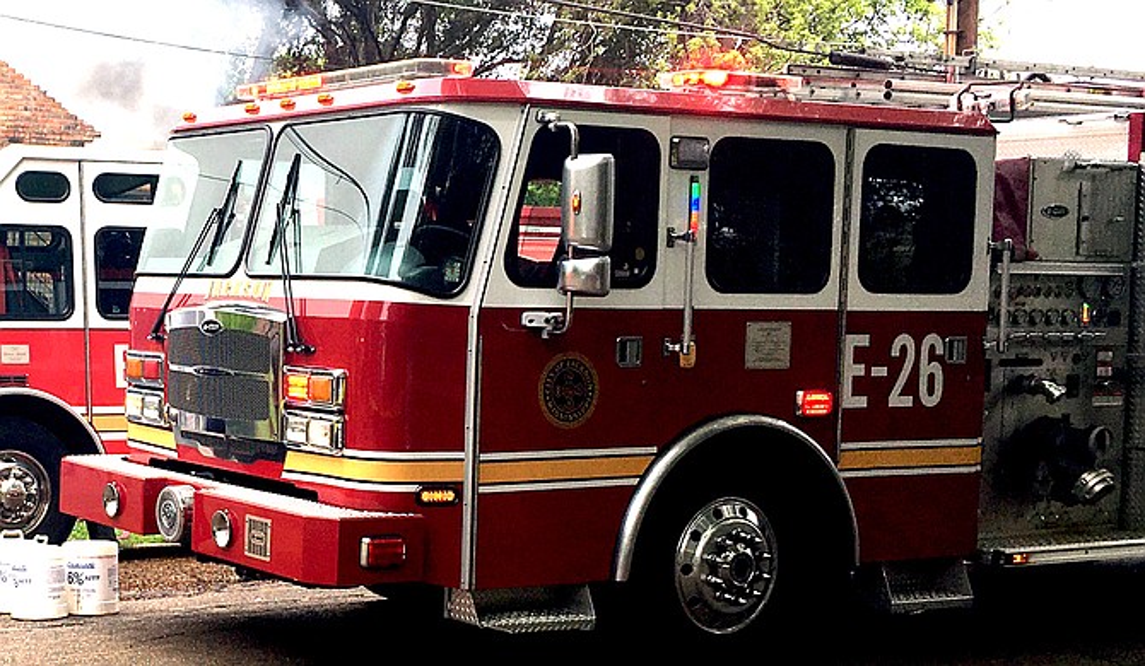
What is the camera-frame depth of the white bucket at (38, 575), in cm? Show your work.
Edge pixels: (35, 540), (35, 621)
Physical span across the line of sight ≈ 37.7 cm
Span in the image = 621 - 540 = 81 px
Focal length ≈ 1780 px
Depth = focal length · physical span / span in the image = 1780 · 37.7 / 81 = 828.5 cm
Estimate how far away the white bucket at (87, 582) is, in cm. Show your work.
Edge pixels: (90, 539), (90, 616)
Physical span across the line of sight ≈ 36.0 cm
Span in the image = 616 - 539 = 77 px
Depth = focal length · physical span / span in the image = 1780 · 36.0 / 77 = 832.2 cm
